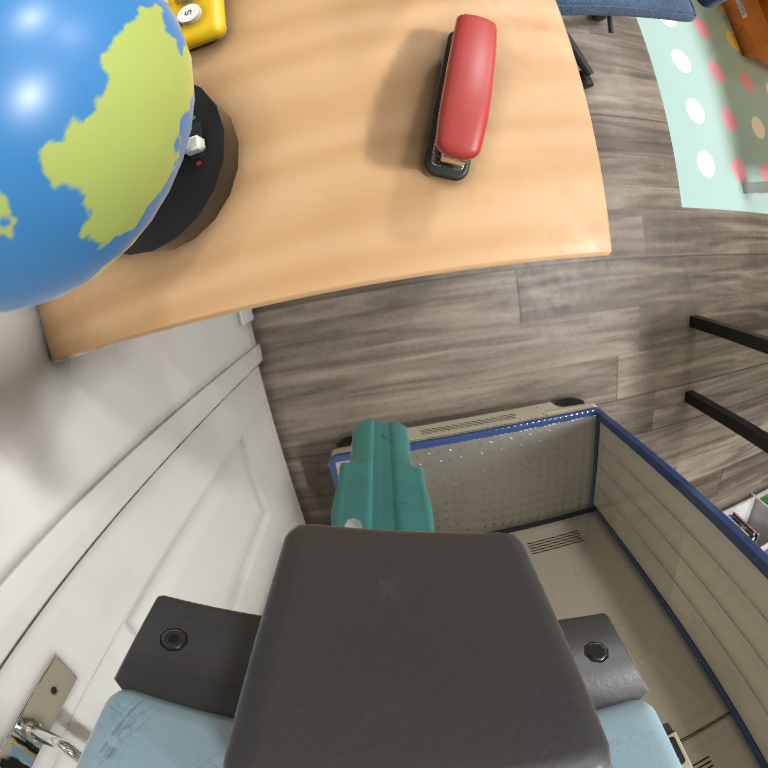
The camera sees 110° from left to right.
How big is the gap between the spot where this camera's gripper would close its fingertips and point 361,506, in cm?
6.4

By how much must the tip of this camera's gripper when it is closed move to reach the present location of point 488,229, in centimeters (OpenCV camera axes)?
(9.0, -15.4, 14.5)

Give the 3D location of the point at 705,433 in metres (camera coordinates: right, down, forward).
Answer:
(1.281, 0.197, 1.221)

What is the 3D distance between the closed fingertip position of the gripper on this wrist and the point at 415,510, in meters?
0.064

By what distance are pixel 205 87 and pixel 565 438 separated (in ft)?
3.582

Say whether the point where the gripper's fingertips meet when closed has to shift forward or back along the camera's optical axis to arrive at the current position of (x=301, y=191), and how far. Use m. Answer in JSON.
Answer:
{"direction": "forward", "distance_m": 0.133}

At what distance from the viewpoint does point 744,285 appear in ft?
3.395

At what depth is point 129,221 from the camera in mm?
155

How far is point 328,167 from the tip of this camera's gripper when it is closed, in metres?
0.243

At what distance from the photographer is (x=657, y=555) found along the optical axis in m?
0.715

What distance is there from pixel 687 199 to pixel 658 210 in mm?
150

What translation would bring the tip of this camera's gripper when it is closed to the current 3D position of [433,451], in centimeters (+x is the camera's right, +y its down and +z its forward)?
(13.1, 15.3, 85.7)

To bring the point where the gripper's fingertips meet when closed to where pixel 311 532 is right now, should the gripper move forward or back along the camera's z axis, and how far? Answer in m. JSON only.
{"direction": "back", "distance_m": 0.121}

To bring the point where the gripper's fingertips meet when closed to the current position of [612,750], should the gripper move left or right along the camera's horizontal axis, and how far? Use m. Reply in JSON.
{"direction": "right", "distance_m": 0.032}

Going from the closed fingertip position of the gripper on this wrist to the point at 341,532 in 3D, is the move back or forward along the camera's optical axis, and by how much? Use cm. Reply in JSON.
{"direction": "back", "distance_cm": 12.0}

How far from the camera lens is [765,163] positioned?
873 mm

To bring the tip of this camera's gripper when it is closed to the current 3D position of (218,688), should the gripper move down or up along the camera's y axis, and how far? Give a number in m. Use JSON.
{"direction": "down", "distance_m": 0.018}

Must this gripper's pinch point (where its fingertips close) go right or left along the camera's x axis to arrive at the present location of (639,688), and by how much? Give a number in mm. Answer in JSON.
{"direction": "right", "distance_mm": 42}

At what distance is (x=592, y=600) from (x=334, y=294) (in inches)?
40.45

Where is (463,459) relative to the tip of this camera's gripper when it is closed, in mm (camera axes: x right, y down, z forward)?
(213, 178, 867)
